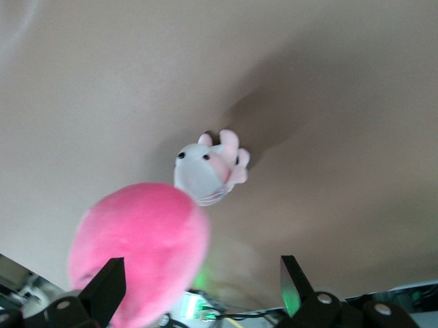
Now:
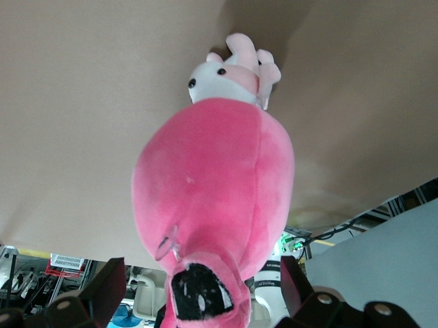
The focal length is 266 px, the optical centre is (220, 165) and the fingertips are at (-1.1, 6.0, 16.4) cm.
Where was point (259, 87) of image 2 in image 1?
[228, 179]
